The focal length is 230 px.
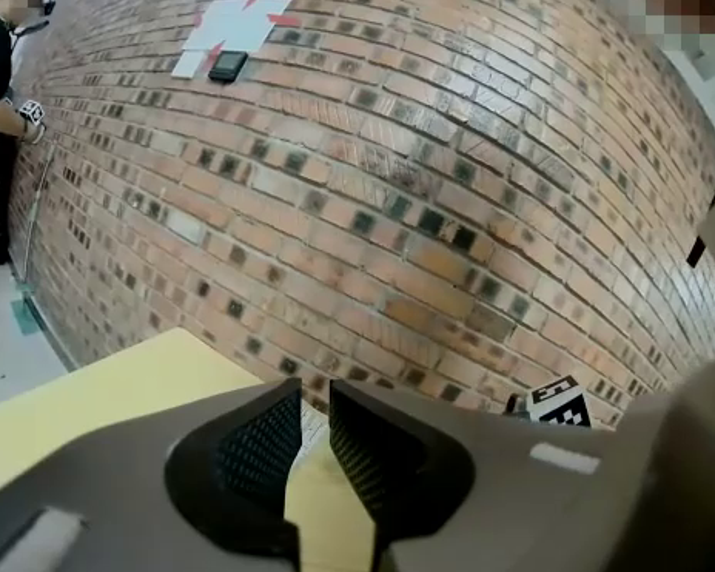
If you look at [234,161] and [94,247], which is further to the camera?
[94,247]

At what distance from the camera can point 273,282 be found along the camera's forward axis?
1.577ft

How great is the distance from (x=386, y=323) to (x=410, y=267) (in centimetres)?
12.4

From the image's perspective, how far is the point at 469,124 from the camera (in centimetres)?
41.0

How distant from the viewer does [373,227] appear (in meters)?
0.46

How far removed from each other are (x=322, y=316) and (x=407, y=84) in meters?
0.53

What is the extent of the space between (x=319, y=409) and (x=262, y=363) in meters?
0.18

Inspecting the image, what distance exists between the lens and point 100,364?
0.26m

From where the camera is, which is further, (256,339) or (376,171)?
(256,339)

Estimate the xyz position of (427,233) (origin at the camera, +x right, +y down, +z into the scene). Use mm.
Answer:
(140, -102, 454)

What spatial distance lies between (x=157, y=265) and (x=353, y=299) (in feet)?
1.75

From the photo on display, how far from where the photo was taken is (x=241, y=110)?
1.342ft

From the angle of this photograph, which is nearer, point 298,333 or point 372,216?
point 372,216

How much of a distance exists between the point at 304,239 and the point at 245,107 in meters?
0.35

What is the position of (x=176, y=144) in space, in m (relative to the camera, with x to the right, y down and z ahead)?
(-0.456, -0.373, 0.423)

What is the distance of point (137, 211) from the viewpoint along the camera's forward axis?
456 mm

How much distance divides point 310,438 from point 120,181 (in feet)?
2.94

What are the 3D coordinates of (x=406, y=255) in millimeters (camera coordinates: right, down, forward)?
(97, -61, 463)

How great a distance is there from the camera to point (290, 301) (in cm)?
48.7

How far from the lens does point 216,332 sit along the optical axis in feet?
1.66

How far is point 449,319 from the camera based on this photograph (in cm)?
48.4
